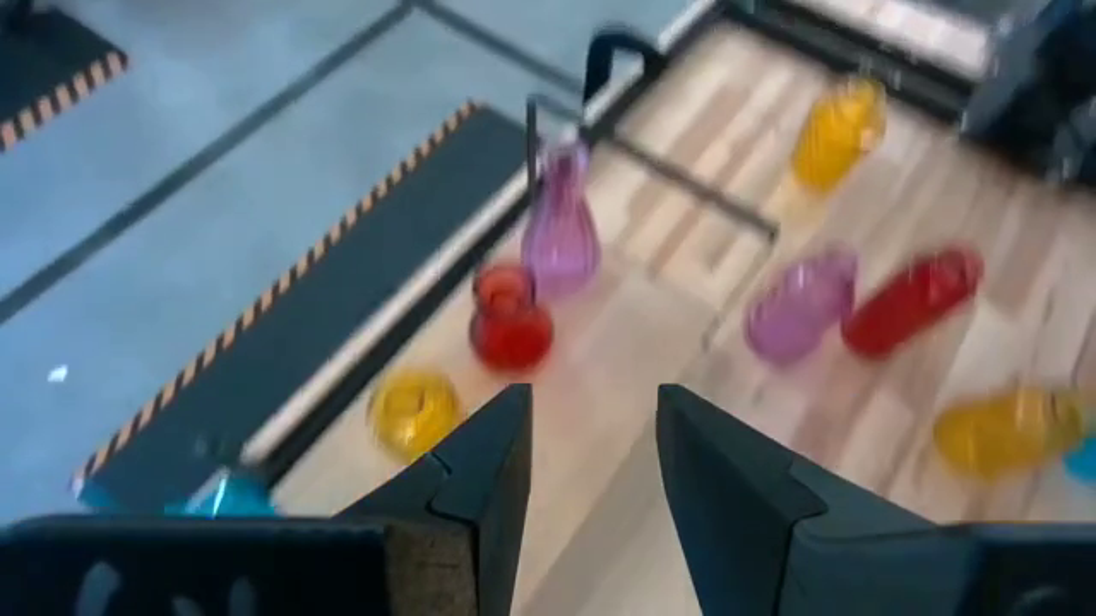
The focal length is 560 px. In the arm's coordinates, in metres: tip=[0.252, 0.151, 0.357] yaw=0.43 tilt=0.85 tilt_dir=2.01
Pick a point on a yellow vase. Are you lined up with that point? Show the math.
Yellow vase: pixel (416, 416)
Going straight down, the gripper lands at: (575, 561)
Gap right in the picture ≈ -0.102 m
Gap up in the picture ≈ 0.078 m
Picture right, in the arm's axes = (cos(yaw), sin(yaw)) = (cos(0.43), sin(0.43)) = (0.909, 0.417)
Picture up, in the arm's axes = (-sin(yaw), cos(yaw)) = (-0.417, 0.909)
Move = gap right · picture right + gap up · picture up = -0.102 · (0.909, 0.417) + 0.078 · (-0.417, 0.909) = (-0.125, 0.028) m
New position = tip + move = (0.252, 0.151) + (-0.125, 0.028) = (0.127, 0.179) m
Distance to move = √((-0.125)² + 0.028²) = 0.128 m
Lined up (within 0.02 m)? 0.128 ≥ 0.02, so no
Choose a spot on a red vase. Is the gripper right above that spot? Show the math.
Red vase: pixel (511, 322)
Going straight down, the gripper lands at: (575, 561)
Gap right in the picture ≈ -0.044 m
Gap up in the picture ≈ 0.150 m
Picture right, in the arm's axes = (cos(yaw), sin(yaw)) = (cos(0.43), sin(0.43)) = (0.909, 0.417)
Picture up, in the arm's axes = (-sin(yaw), cos(yaw)) = (-0.417, 0.909)
Move = gap right · picture right + gap up · picture up = -0.044 · (0.909, 0.417) + 0.150 · (-0.417, 0.909) = (-0.103, 0.118) m
New position = tip + move = (0.252, 0.151) + (-0.103, 0.118) = (0.149, 0.269) m
Distance to move = √((-0.103)² + 0.118²) = 0.157 m
Lined up (within 0.02 m)? 0.157 ≥ 0.02, so no
